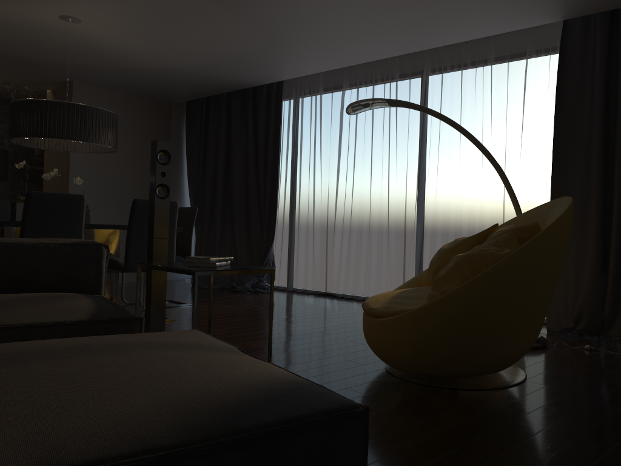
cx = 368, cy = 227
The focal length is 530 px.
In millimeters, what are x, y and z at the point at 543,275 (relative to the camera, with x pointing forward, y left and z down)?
(2415, -787, 218)

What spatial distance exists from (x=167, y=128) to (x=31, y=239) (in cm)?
516

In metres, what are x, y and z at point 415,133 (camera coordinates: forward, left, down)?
(5.63, -0.49, -1.00)

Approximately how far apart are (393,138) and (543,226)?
2.99m

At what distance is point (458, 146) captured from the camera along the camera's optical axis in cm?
536

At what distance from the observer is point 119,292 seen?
605 centimetres

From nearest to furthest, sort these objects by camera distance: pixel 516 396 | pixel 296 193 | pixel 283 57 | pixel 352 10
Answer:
pixel 516 396
pixel 352 10
pixel 283 57
pixel 296 193

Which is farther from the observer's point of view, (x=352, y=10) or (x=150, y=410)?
(x=352, y=10)

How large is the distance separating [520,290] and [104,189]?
6107mm

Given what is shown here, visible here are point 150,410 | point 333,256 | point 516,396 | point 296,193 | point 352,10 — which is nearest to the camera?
point 150,410

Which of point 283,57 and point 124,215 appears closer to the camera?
point 283,57

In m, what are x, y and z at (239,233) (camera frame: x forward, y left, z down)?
(6.98, 1.70, 0.07)

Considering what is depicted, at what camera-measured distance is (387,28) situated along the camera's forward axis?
452 centimetres

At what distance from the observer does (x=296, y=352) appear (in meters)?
3.33

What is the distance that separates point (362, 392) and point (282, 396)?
1.45 m

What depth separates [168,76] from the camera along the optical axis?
20.3ft

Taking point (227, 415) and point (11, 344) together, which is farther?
point (11, 344)

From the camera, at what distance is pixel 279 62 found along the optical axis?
5.52 metres

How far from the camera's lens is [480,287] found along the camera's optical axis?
2289mm

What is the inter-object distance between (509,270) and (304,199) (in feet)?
14.8

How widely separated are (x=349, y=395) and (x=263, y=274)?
4363mm

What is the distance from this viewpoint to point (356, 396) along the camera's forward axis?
97.6 inches

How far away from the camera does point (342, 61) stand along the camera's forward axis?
5435 millimetres
